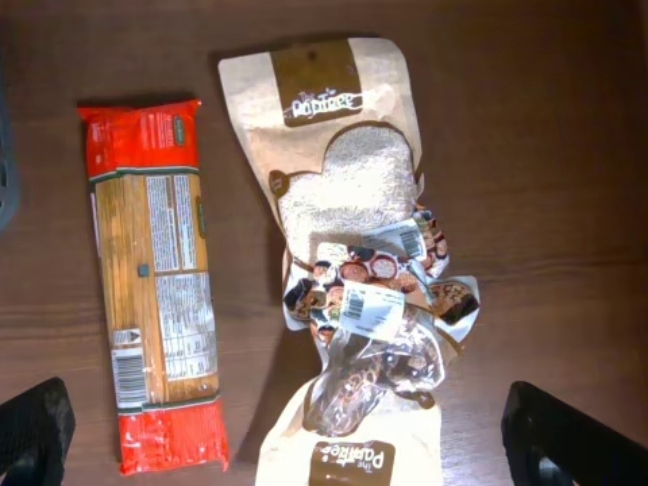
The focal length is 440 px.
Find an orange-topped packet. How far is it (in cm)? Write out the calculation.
Position in the image: (141, 141)
Opposite edges: (105, 292), (208, 284)
Size in the image = sqrt((208 - 105)^2 + (292 - 284)^2) = 103 px
Actual size: about 8.0 cm
Distance from the camera = focal length * actual size / size in the image = 440 * 8.0 / 103 = 34.2 cm
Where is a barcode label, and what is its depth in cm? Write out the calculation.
Position in the image: (128, 375)
Opposite edges: (126, 350), (132, 406)
Size in the image = sqrt((132 - 126)^2 + (406 - 350)^2) = 56 px
Actual size: about 4.3 cm
Distance from the camera = focal length * actual size / size in the image = 440 * 4.3 / 56 = 33.8 cm
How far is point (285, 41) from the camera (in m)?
0.395
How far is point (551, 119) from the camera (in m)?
0.423
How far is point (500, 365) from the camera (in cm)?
40.1
